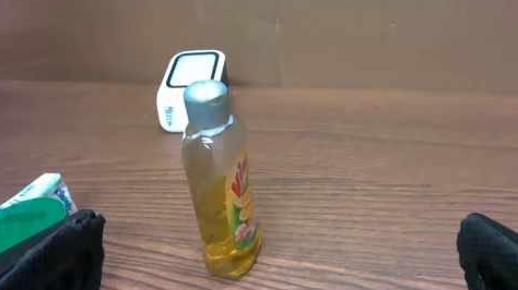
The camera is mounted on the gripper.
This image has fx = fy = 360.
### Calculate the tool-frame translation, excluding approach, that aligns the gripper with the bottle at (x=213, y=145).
5.4 centimetres left; 6.2 centimetres down

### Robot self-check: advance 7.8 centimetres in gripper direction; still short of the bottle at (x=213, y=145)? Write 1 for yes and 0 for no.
1

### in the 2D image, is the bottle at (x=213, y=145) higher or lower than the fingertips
higher

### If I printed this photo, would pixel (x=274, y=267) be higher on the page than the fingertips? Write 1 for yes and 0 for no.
0

